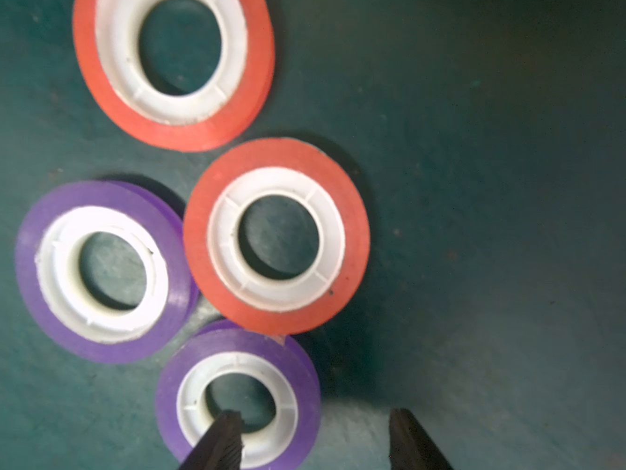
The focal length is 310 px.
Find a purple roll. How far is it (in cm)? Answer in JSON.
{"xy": [105, 334], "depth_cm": 10.2}
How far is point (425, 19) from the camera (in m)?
0.089
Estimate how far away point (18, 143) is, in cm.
9.8
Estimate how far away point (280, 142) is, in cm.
8.9
